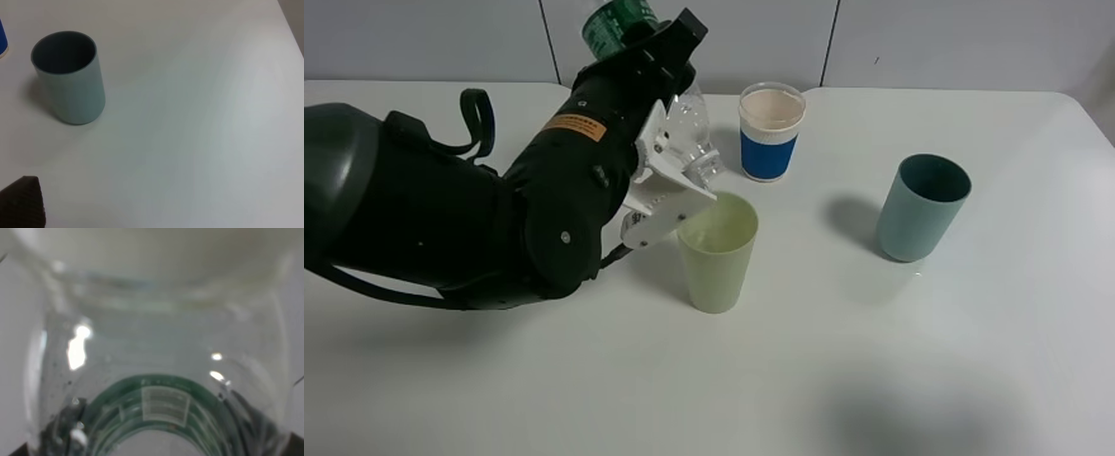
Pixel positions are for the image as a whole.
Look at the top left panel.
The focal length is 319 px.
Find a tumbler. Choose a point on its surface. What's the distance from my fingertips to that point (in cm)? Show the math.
Where the fingertips would meet: pixel (181, 206), depth ≈ 12.0 cm
Tumbler: pixel (69, 74), depth ≈ 30.9 cm
Forward = object depth - fingertip depth = 30.9 - 12.0 = 18.9 cm
Right of the fingertips ≈ -10.0 cm
Down from the fingertips ≈ -7.8 cm
Distance = √(forward² + right² + down²) = √(18.9² + (-10.0)² + (-7.8)²) = 22.8 cm
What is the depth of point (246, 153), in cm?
37.8
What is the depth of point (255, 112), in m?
0.42
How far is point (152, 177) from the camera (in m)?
0.35
